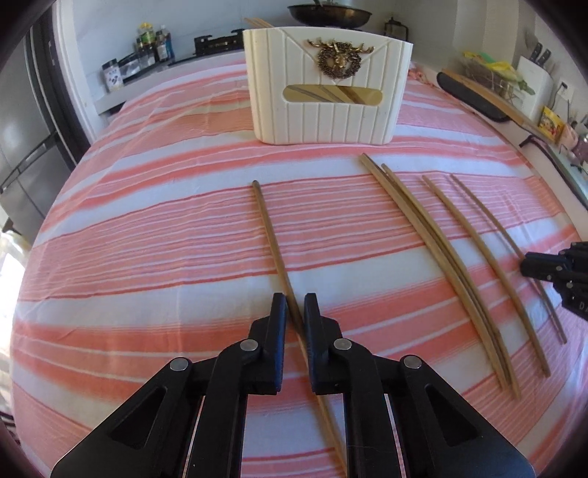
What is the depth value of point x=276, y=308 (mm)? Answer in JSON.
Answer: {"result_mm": 105}
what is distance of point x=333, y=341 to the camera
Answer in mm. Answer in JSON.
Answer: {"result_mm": 79}
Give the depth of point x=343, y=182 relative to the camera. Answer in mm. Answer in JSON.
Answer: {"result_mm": 185}
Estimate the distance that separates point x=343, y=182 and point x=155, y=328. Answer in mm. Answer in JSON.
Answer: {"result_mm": 180}
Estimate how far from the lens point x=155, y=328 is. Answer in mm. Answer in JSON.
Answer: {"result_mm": 116}
